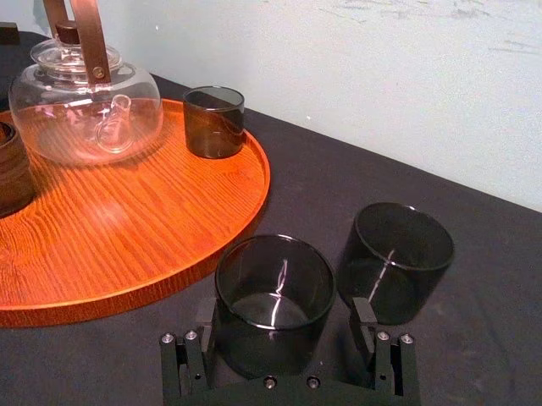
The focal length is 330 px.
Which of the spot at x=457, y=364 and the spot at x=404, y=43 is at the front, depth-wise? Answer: spot at x=457, y=364
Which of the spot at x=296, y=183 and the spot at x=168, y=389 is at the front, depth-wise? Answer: spot at x=168, y=389
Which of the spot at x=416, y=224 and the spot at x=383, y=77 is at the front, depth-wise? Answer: spot at x=416, y=224
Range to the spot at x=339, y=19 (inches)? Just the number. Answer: 15.1
